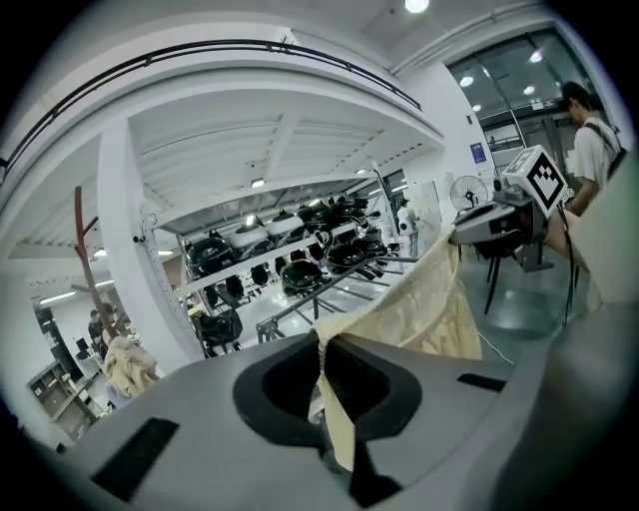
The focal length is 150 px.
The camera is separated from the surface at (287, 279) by 1.25 meters.
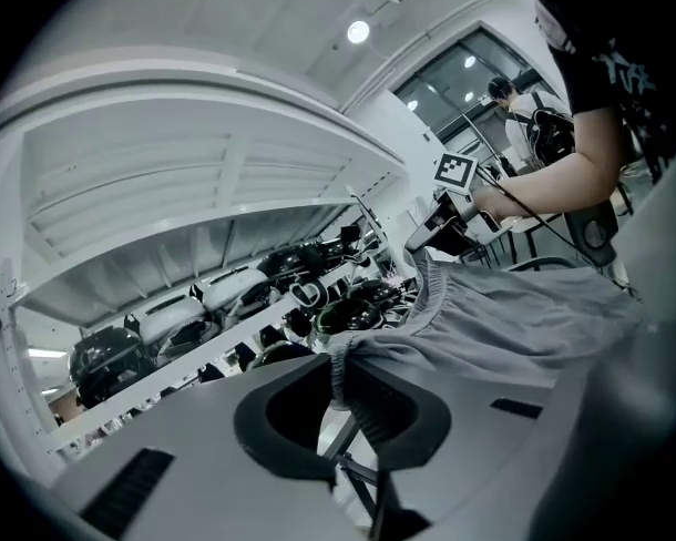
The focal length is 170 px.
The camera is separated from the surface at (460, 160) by 0.21 meters.
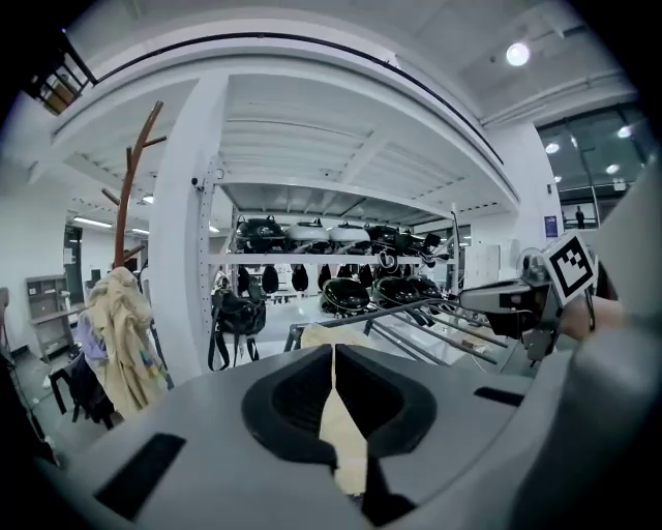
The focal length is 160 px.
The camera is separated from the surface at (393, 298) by 1.21 meters.
